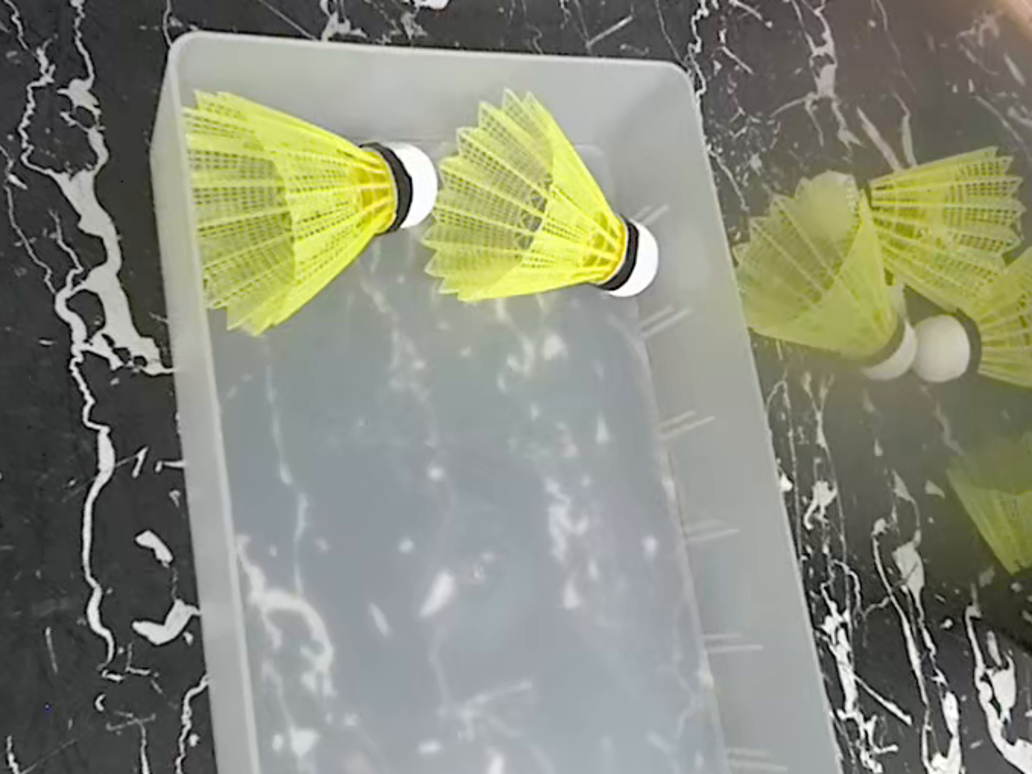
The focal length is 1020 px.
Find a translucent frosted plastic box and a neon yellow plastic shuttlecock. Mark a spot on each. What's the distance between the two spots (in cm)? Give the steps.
Translucent frosted plastic box: pixel (520, 715), depth ≈ 32.3 cm
Neon yellow plastic shuttlecock: pixel (946, 209), depth ≈ 40.5 cm
Offset across the image ≈ 23.4 cm
Depth offset = 40.5 − 32.3 = 8.2 cm
Total distance = √(offset across the image² + depth offset²) = √(23.4² + 8.2²) = 24.8 cm
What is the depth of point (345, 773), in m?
0.296
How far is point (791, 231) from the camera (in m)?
0.395
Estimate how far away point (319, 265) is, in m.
0.282
